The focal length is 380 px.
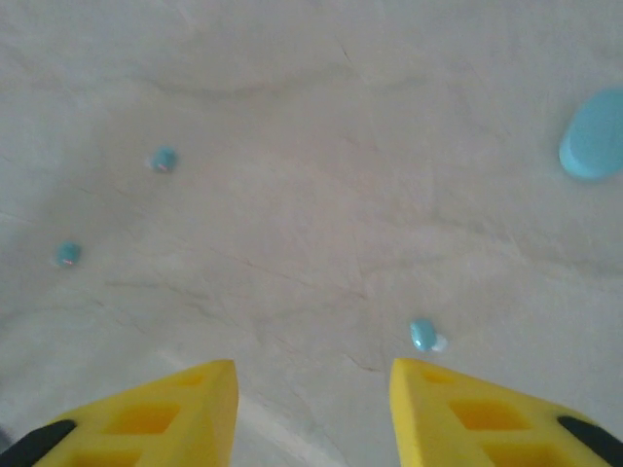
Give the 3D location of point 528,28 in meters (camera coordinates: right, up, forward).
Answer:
(0.167, 0.156, 0.286)

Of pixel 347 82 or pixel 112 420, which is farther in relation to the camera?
pixel 347 82

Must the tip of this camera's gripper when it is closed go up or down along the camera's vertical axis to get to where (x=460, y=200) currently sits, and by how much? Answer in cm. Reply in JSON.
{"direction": "up", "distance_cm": 6.0}

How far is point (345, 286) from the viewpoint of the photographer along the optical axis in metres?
0.29

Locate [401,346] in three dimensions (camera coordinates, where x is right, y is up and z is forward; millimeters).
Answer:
(69, -82, 279)

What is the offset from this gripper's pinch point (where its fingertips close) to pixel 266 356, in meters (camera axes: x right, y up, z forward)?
(-0.034, -0.061, 0.210)

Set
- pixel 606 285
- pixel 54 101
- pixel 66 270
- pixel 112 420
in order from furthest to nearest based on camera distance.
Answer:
pixel 54 101
pixel 66 270
pixel 606 285
pixel 112 420

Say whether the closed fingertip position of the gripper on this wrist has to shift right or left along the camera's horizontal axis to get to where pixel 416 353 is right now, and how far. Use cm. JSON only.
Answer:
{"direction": "right", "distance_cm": 7.8}

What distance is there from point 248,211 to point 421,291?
0.500ft

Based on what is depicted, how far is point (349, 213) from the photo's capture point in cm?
30.1

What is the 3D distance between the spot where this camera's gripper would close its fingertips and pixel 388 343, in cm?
20.3

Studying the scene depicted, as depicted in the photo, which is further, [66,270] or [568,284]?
[66,270]

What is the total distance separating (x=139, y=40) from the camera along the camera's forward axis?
0.37 meters

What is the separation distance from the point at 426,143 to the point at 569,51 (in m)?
0.12

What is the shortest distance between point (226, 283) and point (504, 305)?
0.21 metres

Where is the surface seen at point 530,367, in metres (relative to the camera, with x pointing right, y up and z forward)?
(0.152, -0.090, 0.258)

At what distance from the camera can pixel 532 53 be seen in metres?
0.28

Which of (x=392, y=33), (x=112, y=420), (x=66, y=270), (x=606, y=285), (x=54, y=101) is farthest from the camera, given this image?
(x=54, y=101)

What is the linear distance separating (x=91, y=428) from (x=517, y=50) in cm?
34.2

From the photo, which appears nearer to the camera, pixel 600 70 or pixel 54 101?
pixel 600 70

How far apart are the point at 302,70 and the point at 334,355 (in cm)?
23.7

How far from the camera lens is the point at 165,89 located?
1.176 feet

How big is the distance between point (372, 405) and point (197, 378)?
23.1 cm

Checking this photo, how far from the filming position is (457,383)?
75 millimetres

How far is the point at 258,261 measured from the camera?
314mm

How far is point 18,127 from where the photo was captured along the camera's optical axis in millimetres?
397

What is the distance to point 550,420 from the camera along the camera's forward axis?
6.1cm
